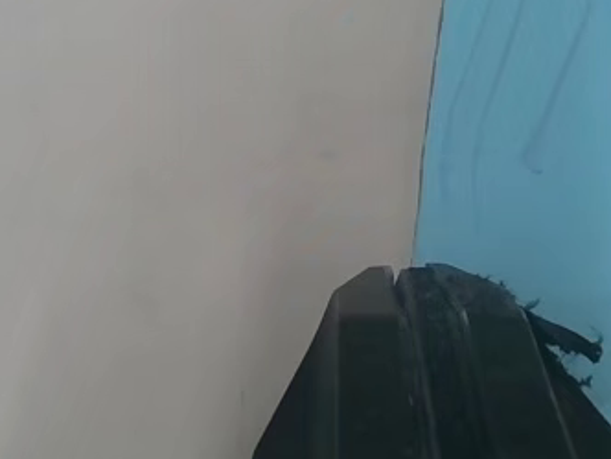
Has point (466, 399) got more than 4 cm of space between it and the camera? Write 1 for yes and 0 for no.
Answer: 1
What's farther from the viewpoint: point (508, 2) or point (508, 332)?
Answer: point (508, 2)
If I'm looking through this camera, how far away is point (587, 257)? Give it in cm. Just the number.
Answer: 9.4
the depth at point (593, 13)? Give it in cm. Just the number.
Answer: 11.3
Where along the depth axis is point (549, 34), counting from the camera? Give it in cm. Just the number.
Answer: 11.4
Give me the range from the camera to point (567, 91). Give it in cm. Just the number.
Answer: 10.8
how far away is point (587, 257) from point (567, 91)
Give it in cm. Just the number.
Answer: 2.9
